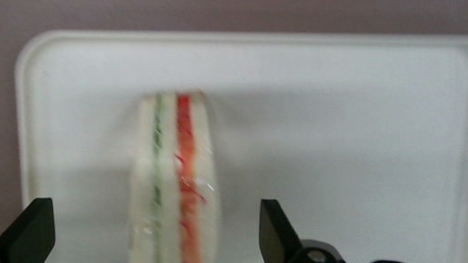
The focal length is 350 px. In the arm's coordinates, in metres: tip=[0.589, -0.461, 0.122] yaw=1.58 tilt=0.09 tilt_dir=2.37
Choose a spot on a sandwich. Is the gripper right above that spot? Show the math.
Sandwich: at (174, 194)
Spot straight below the gripper: (160, 173)
Offset right in the picture ≈ 0.008 m
Offset up in the picture ≈ -0.012 m
Picture right, in the arm's axes = (cos(yaw), sin(yaw)) = (cos(1.58), sin(1.58)) = (-0.009, 1.000)
Picture up, in the arm's axes = (-sin(yaw), cos(yaw)) = (-1.000, -0.009)
Move = offset right × picture right + offset up × picture up = 0.008 × (-0.009, 1.000) + (-0.012) × (-1.000, -0.009) = (0.012, 0.008) m
New position = tip + move = (0.589, -0.461) + (0.012, 0.008) = (0.601, -0.453) m
Distance to move = √(0.012² + 0.008²) = 0.014 m
Lined up (within 0.02 m)? 0.014 < 0.02, so yes
